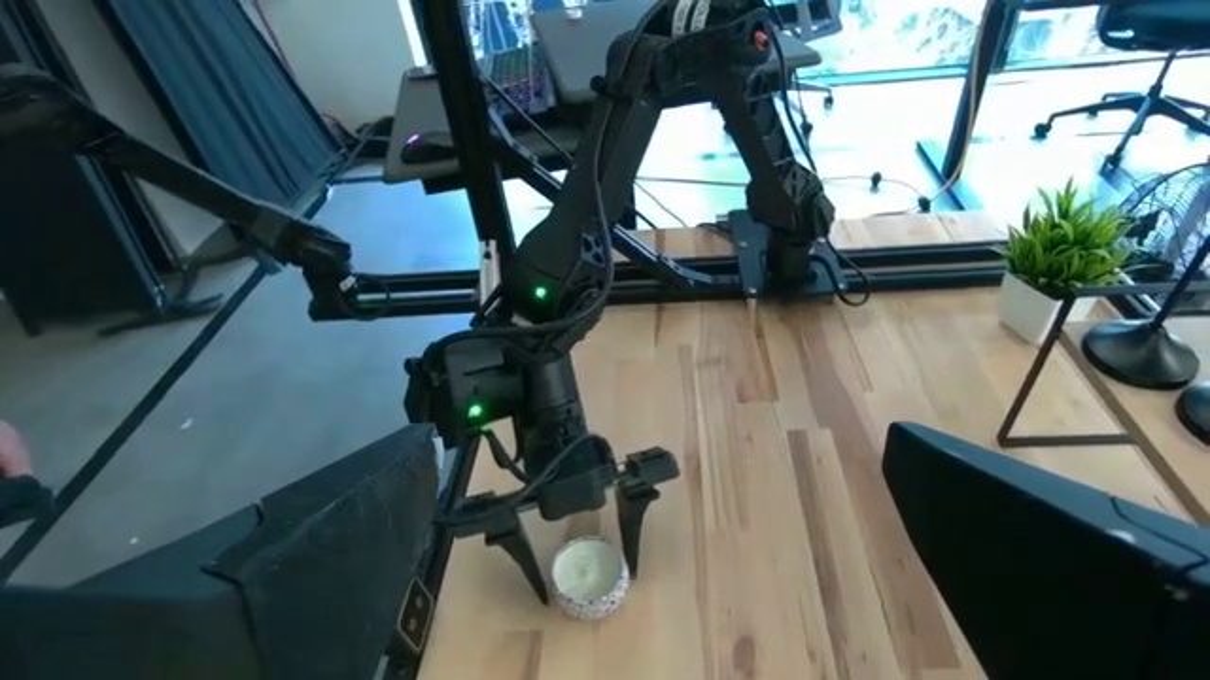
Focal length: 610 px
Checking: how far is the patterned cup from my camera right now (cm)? 49.5 centimetres
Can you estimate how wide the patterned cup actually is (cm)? 6.2 centimetres
